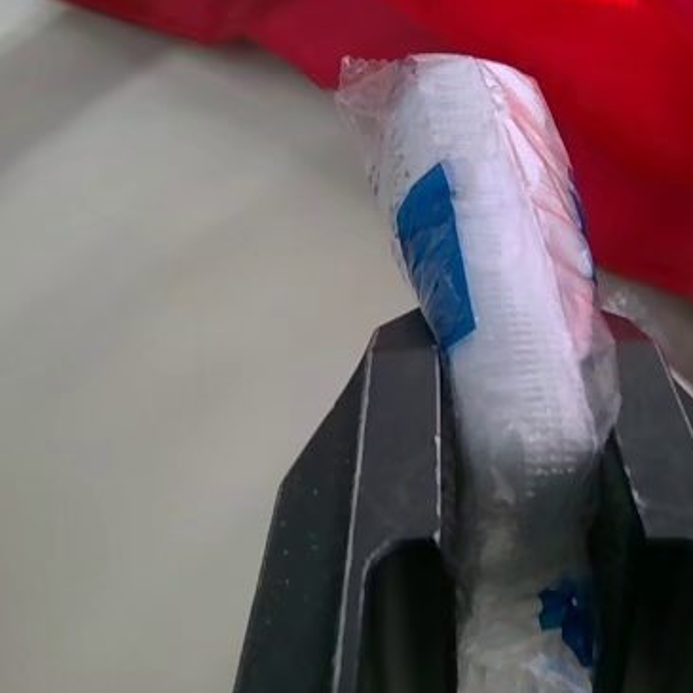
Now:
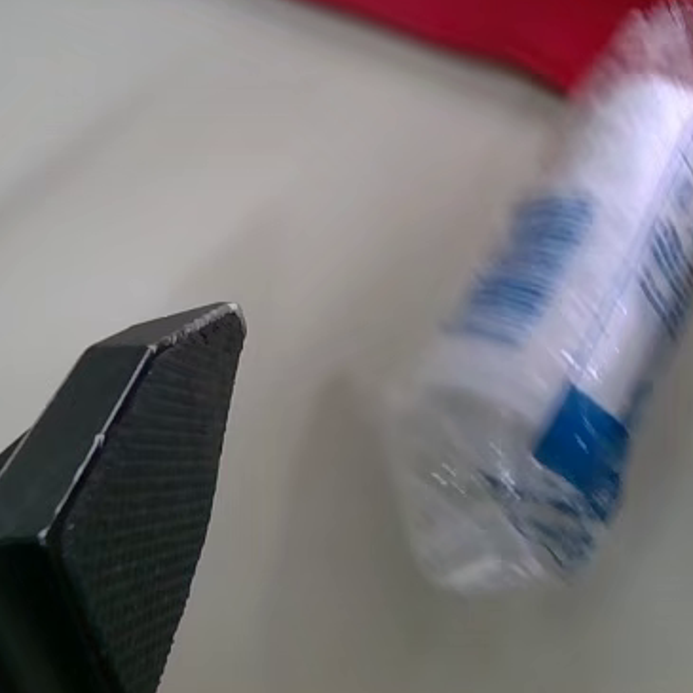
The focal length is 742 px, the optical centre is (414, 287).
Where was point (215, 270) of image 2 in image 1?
hidden
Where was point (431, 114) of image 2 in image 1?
hidden
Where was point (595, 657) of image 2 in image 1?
out of view
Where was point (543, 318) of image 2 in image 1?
hidden
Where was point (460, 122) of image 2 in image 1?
hidden
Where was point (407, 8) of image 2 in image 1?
hidden
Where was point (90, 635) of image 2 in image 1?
on the gripper
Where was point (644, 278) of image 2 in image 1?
hidden
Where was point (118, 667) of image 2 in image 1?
on the gripper
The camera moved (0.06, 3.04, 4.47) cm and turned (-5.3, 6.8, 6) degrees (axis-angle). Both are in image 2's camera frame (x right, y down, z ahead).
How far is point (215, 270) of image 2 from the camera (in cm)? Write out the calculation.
Same point in image 1: hidden, so can't triangulate
Depth ≈ 13.9 cm
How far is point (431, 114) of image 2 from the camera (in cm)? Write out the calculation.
Same point in image 1: hidden, so can't triangulate
Depth ≈ 15.4 cm
